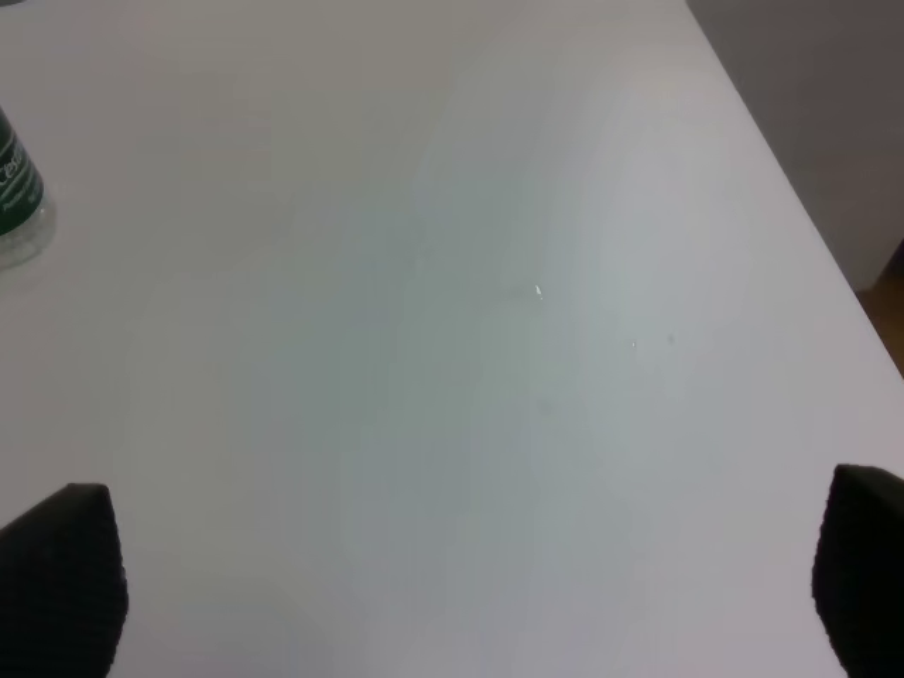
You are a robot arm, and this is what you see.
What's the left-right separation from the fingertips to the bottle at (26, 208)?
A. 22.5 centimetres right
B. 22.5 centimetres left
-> B.
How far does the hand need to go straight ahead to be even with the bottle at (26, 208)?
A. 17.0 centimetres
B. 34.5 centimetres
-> B.
